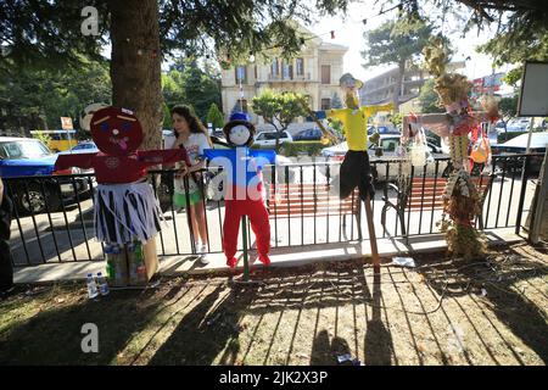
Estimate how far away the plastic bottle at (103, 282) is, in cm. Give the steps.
Endpoints: (99, 271), (105, 295)
Actual span ≈ 25.6 cm
Span in the image = √((105 - 99)² + (295 - 271)²) = 25 px
Focal length ≈ 310 px
Distance = focal length × actual span / span in the image = 310 × 25.6 / 25 = 317.4 cm
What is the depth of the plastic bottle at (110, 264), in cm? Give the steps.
Endpoints: (109, 245), (112, 280)
Actual span ≈ 35.5 cm
Span in the image = √((112 - 109)² + (280 - 245)²) = 35 px
Distance = focal length × actual span / span in the image = 310 × 35.5 / 35 = 314.4 cm
